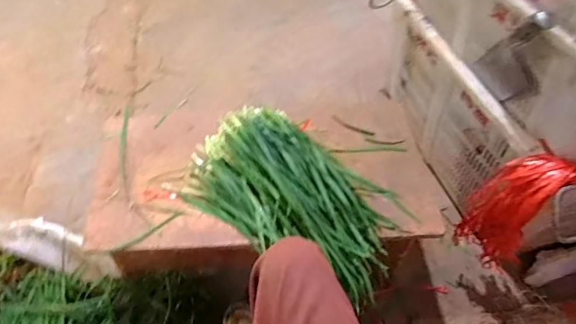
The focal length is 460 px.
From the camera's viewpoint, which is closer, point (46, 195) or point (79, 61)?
point (46, 195)

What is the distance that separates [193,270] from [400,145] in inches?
19.59

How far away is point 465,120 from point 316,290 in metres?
0.545

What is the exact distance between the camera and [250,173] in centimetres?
73.6

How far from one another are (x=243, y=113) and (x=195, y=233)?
8.58 inches

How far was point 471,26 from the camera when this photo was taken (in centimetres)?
85.9

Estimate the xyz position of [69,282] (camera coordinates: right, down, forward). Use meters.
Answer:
(-0.392, 0.217, 0.795)

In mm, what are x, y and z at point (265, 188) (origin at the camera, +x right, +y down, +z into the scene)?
(-36, 40, 713)

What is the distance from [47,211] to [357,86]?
2.797 ft

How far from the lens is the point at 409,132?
116.0cm

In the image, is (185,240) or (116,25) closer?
(185,240)

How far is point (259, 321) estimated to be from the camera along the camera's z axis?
55.2 cm

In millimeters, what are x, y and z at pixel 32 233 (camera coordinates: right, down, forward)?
(-462, 129, 793)

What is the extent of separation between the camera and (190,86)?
128.0 centimetres

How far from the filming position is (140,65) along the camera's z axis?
131.9cm

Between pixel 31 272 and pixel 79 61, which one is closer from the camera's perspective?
pixel 31 272

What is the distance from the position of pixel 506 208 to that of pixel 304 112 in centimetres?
61.6

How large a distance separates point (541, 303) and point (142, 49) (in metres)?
1.176

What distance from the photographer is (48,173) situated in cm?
107.5

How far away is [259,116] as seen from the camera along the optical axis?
0.791 metres

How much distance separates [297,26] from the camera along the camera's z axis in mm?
1433

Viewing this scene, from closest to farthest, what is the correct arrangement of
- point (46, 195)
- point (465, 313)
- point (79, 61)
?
point (465, 313)
point (46, 195)
point (79, 61)

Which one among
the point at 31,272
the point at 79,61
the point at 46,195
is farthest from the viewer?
the point at 79,61
